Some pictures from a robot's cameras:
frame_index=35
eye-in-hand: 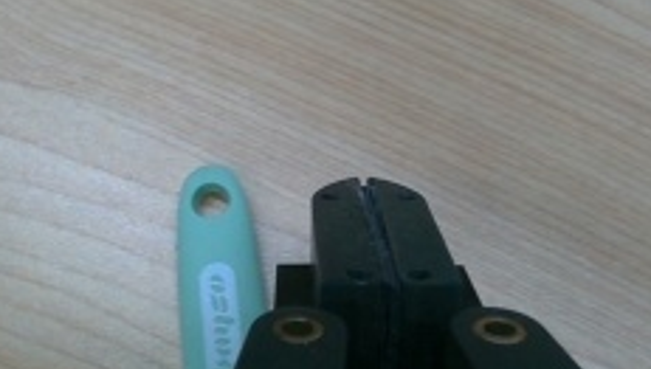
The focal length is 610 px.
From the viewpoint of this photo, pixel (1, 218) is 13.2 cm away.
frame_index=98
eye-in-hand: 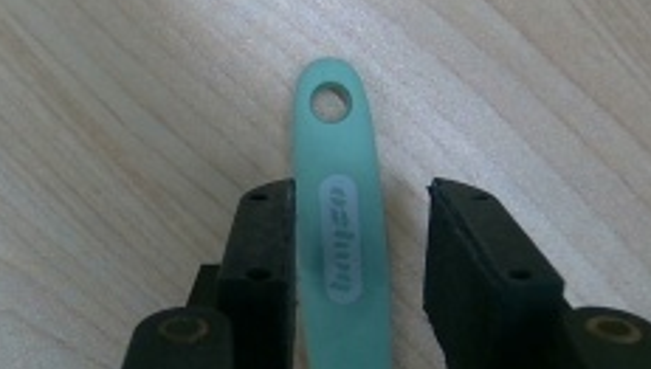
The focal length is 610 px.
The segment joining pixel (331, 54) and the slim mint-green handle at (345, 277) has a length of 4.7 cm.
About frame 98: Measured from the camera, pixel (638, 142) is 12.7 cm away.
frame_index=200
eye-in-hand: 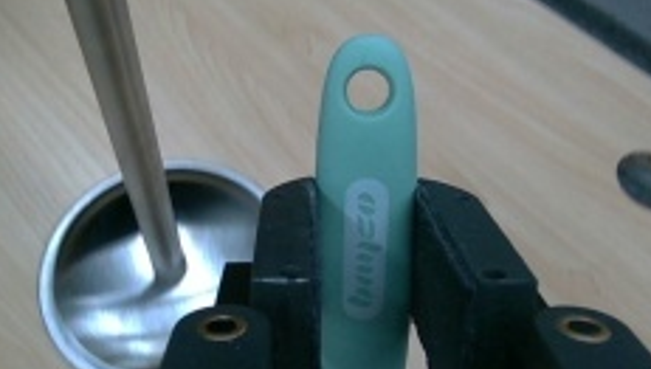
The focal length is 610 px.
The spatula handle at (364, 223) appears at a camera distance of 10.2 cm.
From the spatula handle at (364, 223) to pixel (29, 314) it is 29.2 cm.
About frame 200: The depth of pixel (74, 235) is 35.3 cm.
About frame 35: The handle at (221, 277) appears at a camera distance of 12.3 cm.
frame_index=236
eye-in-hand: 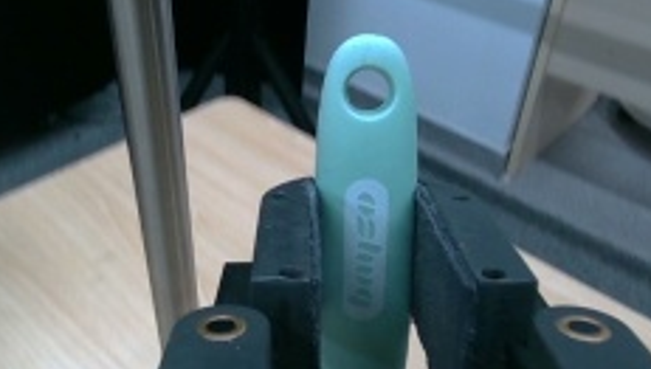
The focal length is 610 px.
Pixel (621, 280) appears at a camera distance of 142.1 cm.
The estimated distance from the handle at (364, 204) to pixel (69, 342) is 44.7 cm.
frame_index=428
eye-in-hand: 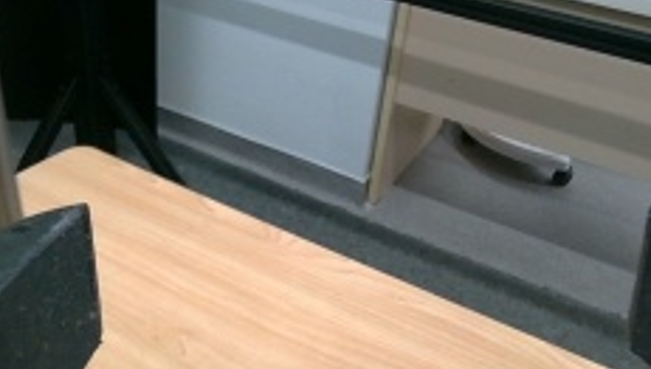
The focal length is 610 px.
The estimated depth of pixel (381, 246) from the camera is 161.7 cm.
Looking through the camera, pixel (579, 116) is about 140.0 cm away.
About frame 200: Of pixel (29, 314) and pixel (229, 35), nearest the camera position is pixel (29, 314).
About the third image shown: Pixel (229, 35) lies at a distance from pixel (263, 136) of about 9.9 cm.
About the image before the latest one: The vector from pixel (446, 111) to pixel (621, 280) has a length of 62.7 cm.
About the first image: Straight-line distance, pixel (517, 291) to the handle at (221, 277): 6.2 cm.
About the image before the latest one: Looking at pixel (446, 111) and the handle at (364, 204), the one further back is pixel (446, 111).
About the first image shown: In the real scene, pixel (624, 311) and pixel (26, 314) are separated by 12.4 cm, point to point.
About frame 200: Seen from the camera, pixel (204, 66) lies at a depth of 44.3 cm.
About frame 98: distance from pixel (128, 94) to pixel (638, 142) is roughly 10.4 cm
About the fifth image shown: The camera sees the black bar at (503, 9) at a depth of 102.2 cm.
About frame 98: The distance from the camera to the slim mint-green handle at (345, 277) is 10.2 cm.
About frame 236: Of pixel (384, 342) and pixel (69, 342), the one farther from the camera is pixel (69, 342).
